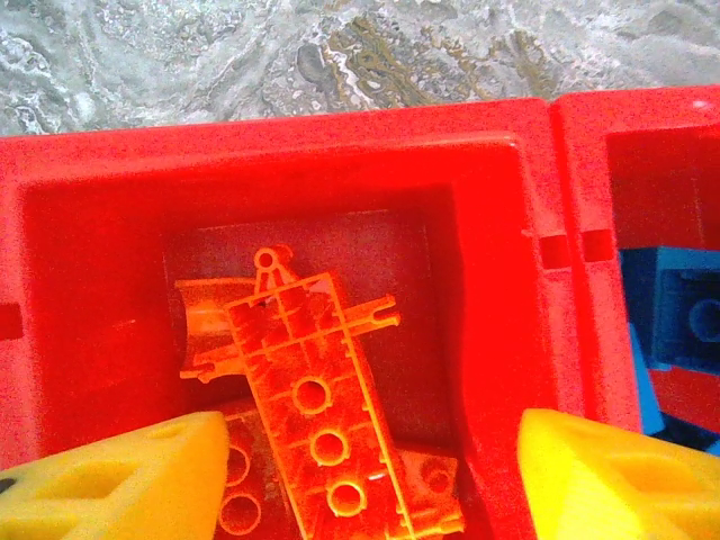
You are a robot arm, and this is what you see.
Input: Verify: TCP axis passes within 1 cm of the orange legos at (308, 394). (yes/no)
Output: no
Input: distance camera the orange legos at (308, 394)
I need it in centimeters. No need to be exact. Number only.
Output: 12
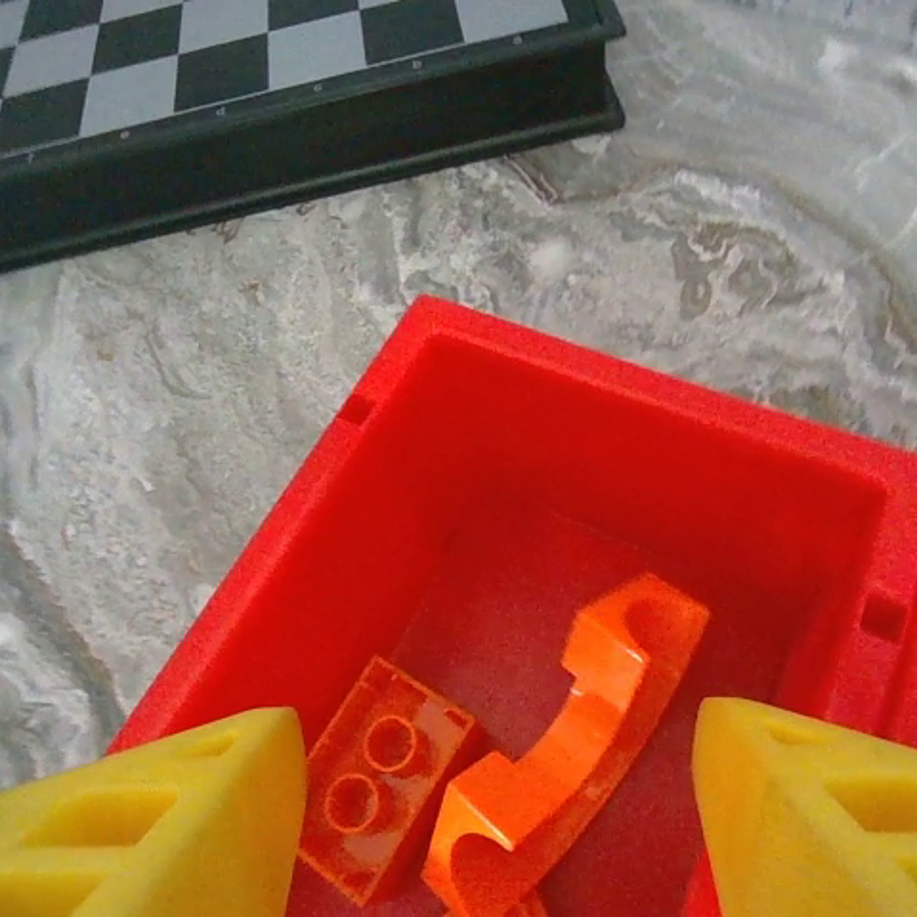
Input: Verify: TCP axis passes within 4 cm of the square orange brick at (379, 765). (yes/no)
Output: no
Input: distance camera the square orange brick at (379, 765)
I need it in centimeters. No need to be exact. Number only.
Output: 18
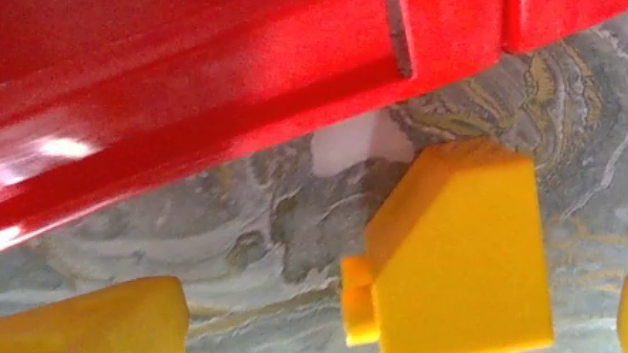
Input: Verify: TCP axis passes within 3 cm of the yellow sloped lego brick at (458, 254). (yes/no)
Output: yes
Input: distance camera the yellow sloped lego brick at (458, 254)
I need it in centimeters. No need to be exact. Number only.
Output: 9
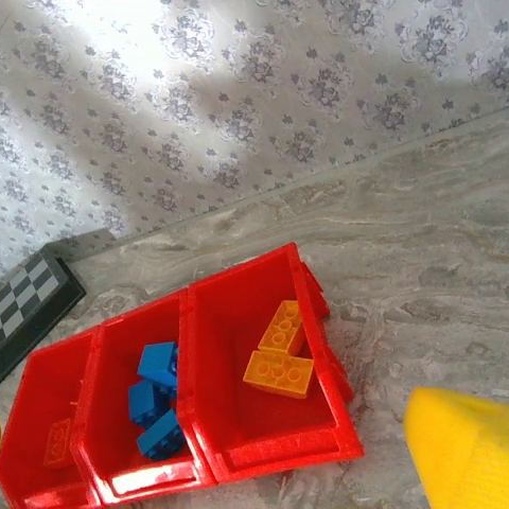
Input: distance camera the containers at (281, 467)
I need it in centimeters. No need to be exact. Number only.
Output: 32
